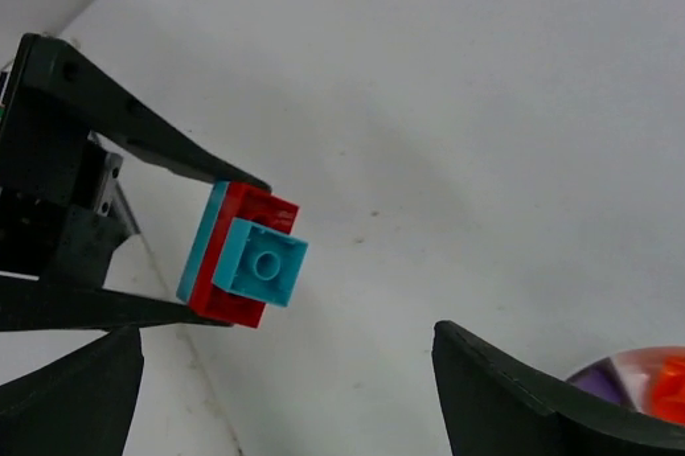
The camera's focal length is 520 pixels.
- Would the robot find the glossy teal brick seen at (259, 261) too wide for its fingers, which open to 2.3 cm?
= Yes
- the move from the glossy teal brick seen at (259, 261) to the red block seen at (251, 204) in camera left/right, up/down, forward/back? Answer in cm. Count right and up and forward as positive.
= (-0.5, 2.7, 1.0)
